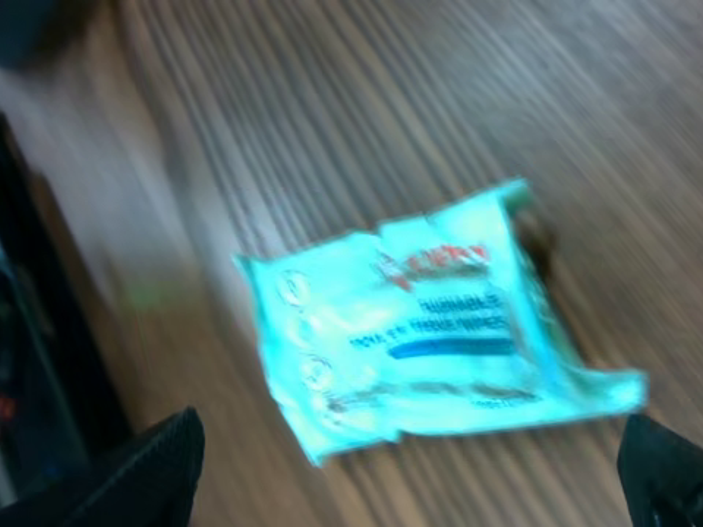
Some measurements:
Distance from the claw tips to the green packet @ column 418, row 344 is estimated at 0.059 m.
